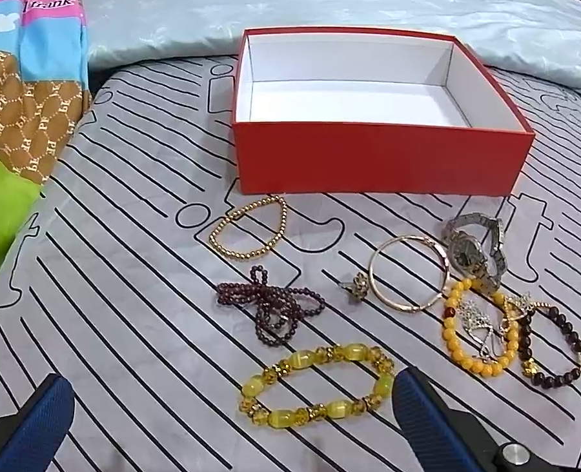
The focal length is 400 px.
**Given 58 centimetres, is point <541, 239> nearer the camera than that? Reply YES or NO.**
YES

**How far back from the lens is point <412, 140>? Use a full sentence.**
The scene depth at point <412, 140> is 26.4 centimetres.

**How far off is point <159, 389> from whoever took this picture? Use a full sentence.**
The range from the camera to point <159, 389> is 20.7 centimetres.

